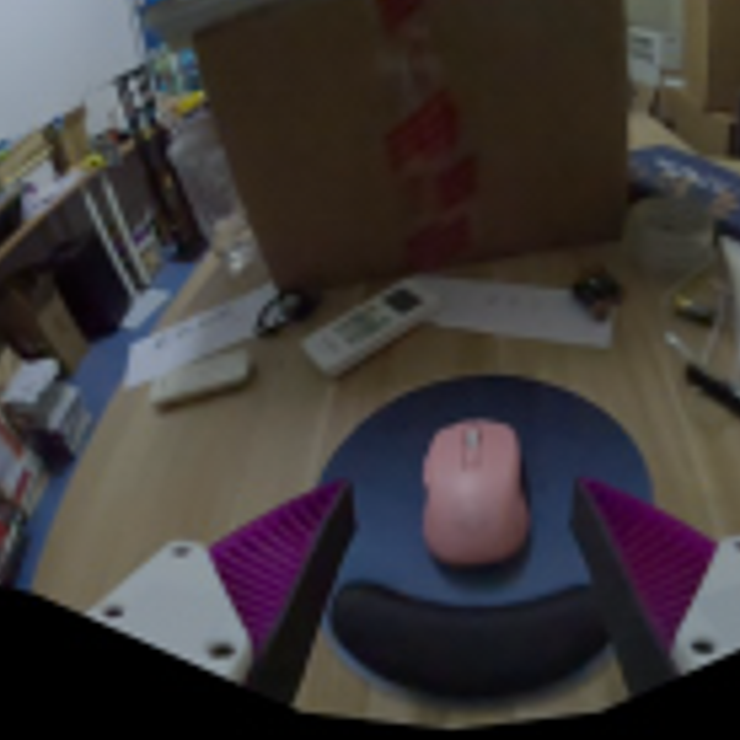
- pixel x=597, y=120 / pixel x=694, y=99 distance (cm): 191
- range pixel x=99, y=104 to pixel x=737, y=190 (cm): 342
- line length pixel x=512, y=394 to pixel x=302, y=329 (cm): 24
